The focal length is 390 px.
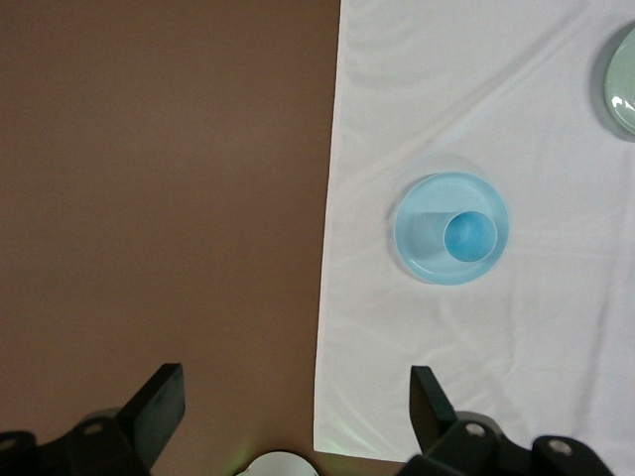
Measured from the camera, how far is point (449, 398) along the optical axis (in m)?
0.680

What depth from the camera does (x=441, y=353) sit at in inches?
26.29

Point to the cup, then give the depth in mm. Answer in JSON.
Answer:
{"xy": [468, 235], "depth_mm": 607}

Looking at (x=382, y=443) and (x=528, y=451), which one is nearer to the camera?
(x=528, y=451)

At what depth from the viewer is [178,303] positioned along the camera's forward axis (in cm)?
67.1

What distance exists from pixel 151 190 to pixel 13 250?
0.897 ft

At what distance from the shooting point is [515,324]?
655mm

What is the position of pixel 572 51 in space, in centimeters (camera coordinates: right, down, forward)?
(38.7, -29.4, 58.5)

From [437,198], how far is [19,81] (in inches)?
27.81

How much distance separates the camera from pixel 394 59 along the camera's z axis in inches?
23.49

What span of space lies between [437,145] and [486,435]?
57.2 centimetres

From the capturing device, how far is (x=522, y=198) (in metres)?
0.623

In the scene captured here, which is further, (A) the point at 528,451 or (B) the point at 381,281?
(B) the point at 381,281

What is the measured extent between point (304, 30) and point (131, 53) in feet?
0.913

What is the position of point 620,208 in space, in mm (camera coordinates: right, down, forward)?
(487, -54, 619)

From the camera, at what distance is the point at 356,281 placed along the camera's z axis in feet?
2.144

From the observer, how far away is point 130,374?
0.696m

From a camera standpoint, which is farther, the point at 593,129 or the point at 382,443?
the point at 382,443

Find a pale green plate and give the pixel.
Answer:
(623,79)
